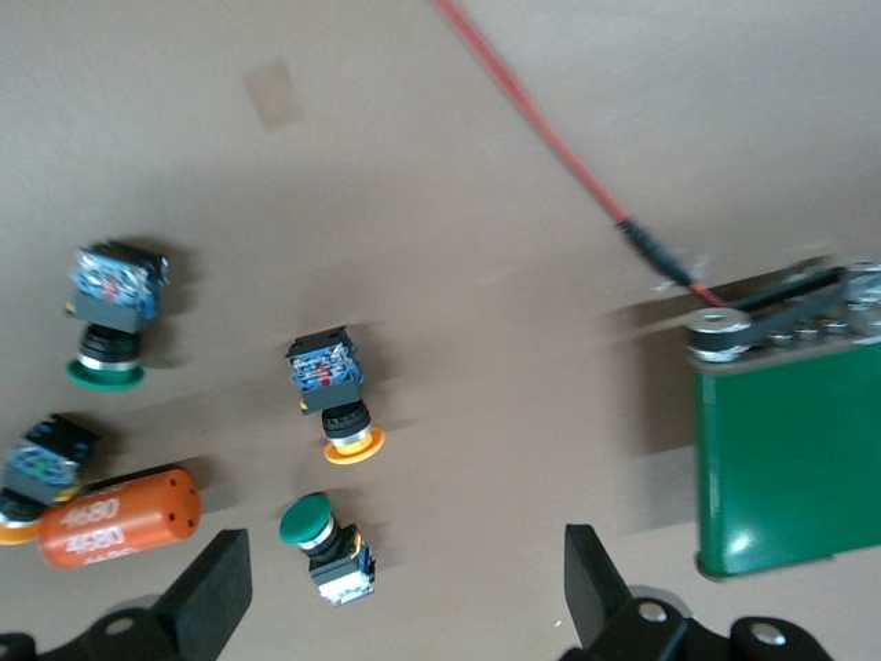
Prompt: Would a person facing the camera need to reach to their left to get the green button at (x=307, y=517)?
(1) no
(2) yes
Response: (1)

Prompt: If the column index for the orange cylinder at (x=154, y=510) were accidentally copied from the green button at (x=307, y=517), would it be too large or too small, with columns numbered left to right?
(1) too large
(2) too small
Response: (1)

